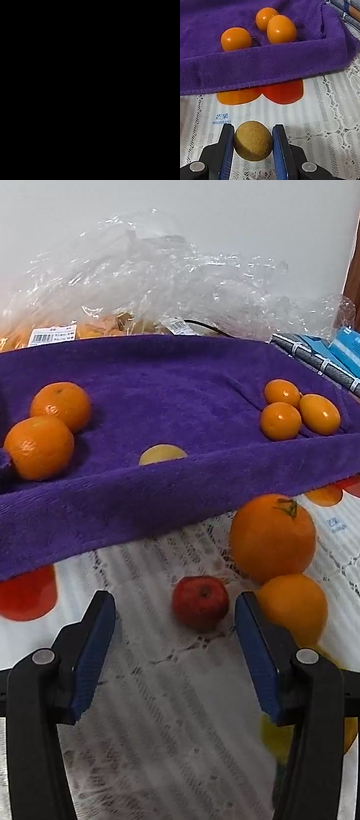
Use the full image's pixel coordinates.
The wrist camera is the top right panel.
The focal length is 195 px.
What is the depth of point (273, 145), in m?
0.110
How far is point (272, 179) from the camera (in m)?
0.121
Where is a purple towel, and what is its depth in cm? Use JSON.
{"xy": [249, 71], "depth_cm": 17.5}
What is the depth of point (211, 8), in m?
0.330
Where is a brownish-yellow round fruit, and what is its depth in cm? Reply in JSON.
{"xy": [252, 141], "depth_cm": 10.3}
